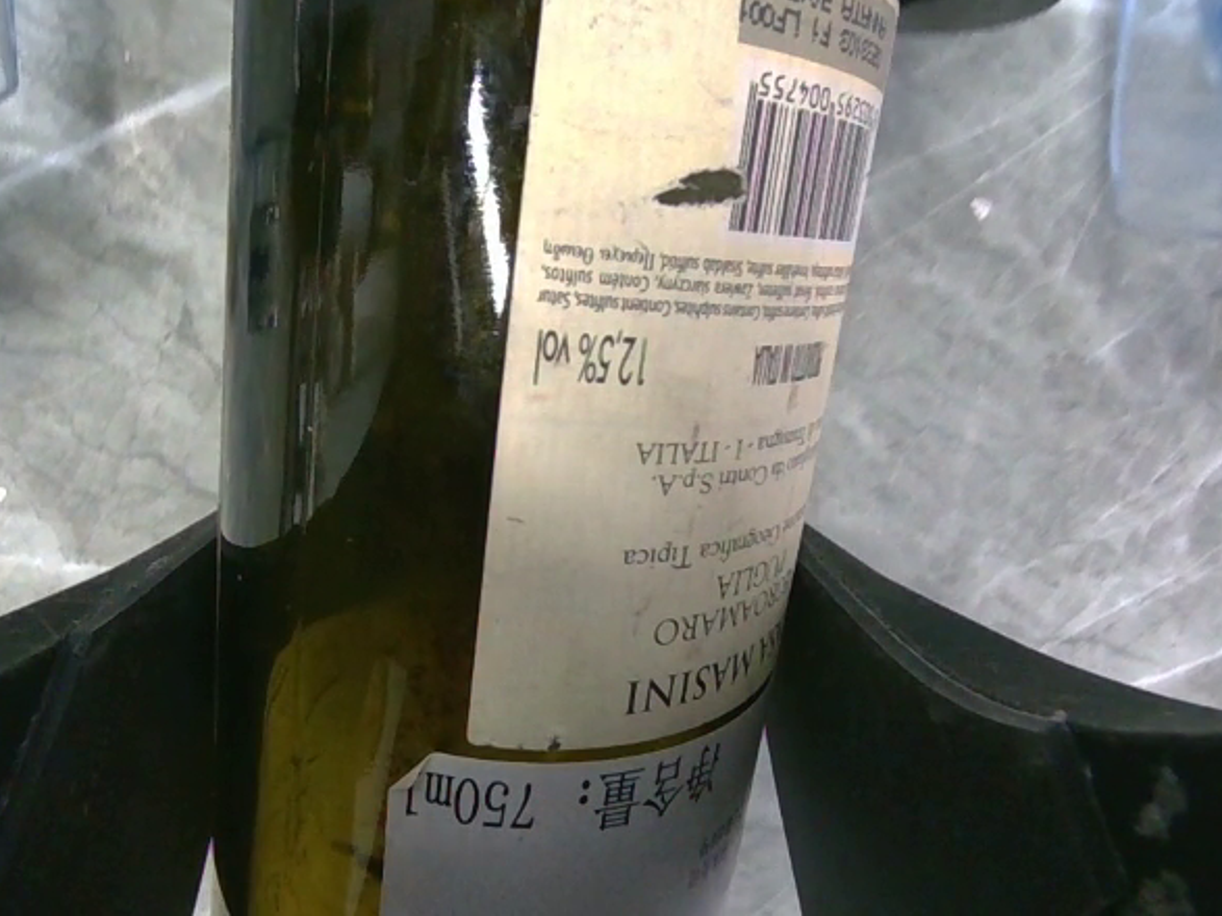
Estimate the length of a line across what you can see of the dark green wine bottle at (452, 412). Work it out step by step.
Physical size: about 6.3 cm
Edges: (226, 406), (819, 423)
Apparent size = sqrt((819 - 226)^2 + (423 - 406)^2) = 593 px
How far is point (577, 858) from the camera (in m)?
0.092
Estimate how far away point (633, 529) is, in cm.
8.5
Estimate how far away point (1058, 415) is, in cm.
22.1
